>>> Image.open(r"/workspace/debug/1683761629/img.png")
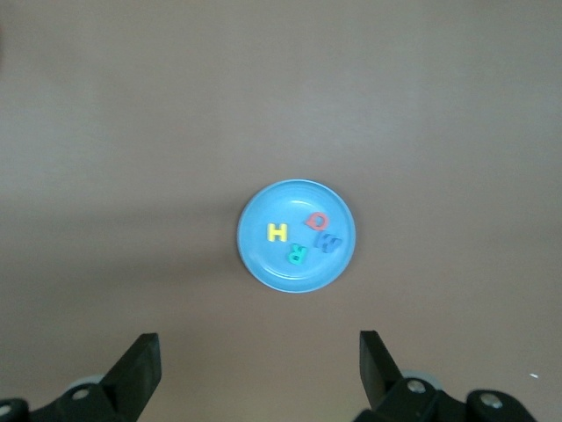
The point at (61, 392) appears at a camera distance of 634 millimeters.
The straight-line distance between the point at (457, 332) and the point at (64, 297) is 726 millimeters.
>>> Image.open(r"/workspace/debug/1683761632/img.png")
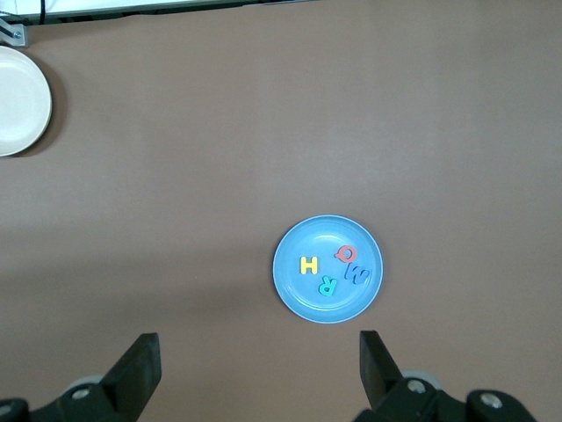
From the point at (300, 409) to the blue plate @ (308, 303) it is 208 millimeters.
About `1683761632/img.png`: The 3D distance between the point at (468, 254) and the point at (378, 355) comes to 592 millimeters.
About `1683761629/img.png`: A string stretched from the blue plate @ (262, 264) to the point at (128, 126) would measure 324 millimeters.
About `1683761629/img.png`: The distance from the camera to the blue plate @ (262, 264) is 597 millimeters.
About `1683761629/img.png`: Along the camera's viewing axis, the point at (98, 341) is 621 millimeters out.
